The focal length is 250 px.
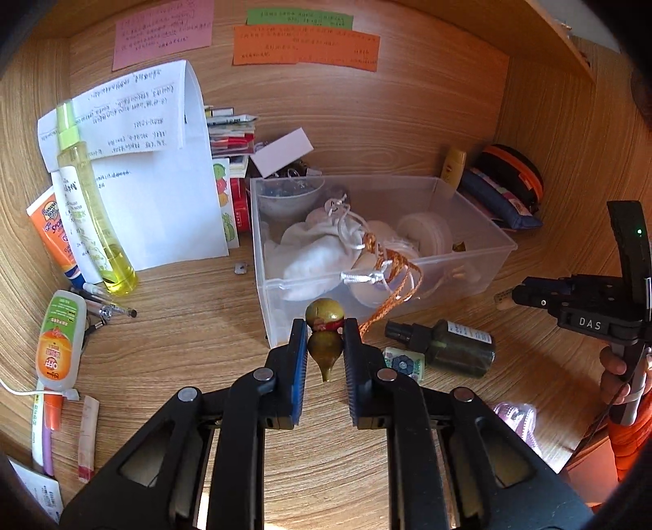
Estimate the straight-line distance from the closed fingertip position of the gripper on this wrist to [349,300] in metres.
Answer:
0.06

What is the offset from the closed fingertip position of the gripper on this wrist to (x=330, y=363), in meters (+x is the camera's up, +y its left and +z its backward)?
(-0.010, -0.002, 0.022)

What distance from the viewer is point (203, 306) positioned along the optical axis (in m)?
0.22

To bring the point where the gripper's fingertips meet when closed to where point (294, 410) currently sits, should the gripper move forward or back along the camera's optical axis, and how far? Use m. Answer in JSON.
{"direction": "back", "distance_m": 0.068}

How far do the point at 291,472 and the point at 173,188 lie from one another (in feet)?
0.85

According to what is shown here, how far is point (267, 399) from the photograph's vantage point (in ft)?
0.22

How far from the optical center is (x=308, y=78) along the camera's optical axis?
0.28m

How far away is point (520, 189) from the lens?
0.34m

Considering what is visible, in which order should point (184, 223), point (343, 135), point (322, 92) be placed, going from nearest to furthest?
point (184, 223)
point (322, 92)
point (343, 135)

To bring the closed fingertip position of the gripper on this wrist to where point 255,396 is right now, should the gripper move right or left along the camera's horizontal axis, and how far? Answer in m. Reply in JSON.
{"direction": "left", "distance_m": 0.020}

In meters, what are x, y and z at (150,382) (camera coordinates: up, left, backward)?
(-0.099, 0.147, -0.153)

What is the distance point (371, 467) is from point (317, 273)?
14.4cm

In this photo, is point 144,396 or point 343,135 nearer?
point 144,396

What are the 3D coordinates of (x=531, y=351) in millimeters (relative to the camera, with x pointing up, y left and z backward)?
(-96, -226, -194)

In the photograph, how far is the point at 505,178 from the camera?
359 mm

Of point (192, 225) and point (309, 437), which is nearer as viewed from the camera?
point (309, 437)

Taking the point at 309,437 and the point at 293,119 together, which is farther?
the point at 293,119

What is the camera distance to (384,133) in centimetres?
36.9

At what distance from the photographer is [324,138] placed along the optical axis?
13.72 inches

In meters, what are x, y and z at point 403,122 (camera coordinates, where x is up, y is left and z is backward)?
(0.240, -0.131, -0.362)

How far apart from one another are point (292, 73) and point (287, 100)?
41mm

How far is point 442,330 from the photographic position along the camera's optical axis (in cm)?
17.4

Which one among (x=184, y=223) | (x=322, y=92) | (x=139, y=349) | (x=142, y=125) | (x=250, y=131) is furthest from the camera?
(x=322, y=92)

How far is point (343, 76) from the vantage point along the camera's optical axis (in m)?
0.29

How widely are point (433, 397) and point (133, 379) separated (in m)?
0.22

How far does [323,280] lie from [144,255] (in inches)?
8.99

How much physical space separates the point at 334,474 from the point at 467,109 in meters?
0.57
